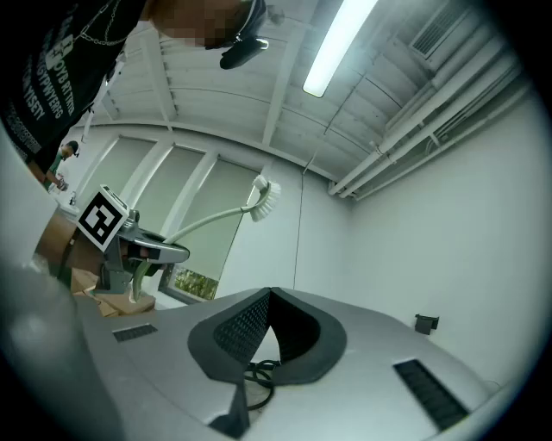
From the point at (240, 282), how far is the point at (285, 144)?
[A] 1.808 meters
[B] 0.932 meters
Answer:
[A]
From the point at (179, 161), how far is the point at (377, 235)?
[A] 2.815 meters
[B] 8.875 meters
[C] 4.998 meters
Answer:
[A]
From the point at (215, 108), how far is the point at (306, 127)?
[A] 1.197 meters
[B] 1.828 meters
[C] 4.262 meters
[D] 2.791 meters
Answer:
[A]
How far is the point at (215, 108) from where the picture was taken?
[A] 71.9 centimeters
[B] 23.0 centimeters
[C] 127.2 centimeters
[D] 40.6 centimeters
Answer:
[C]
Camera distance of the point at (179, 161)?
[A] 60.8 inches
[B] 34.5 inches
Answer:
[A]
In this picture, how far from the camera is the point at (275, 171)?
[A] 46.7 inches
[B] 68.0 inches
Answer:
[B]
